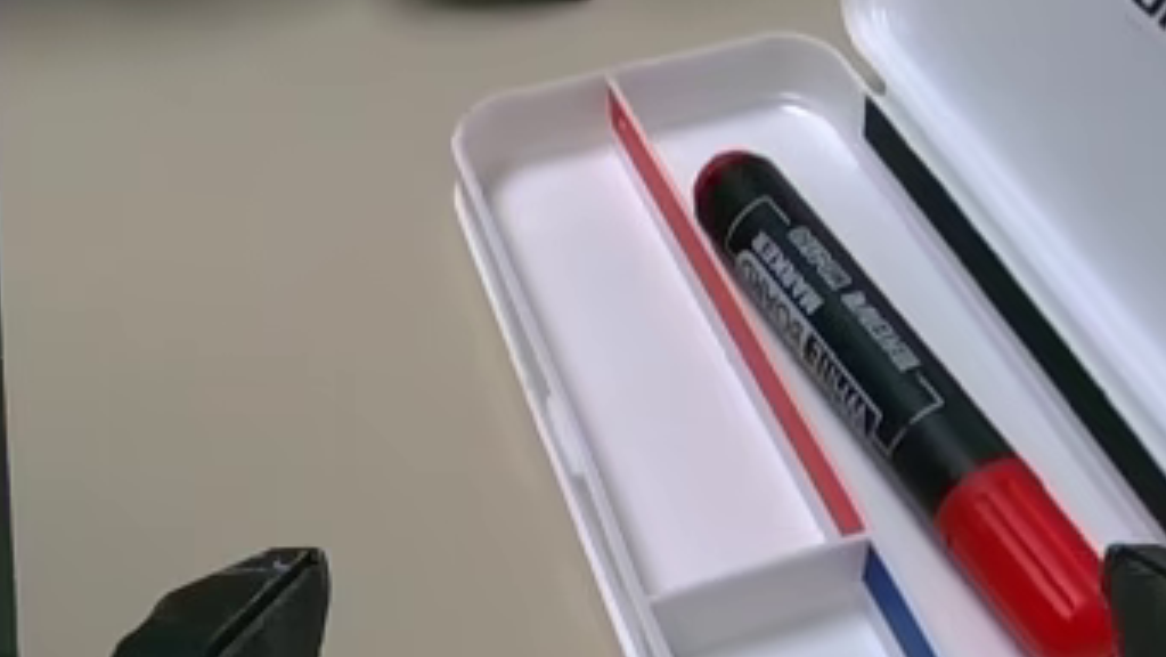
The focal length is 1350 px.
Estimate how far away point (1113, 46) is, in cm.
22.2
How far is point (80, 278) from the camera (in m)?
0.27
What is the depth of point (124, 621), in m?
0.21
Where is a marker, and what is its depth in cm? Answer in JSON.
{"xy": [1017, 545], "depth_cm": 19.8}
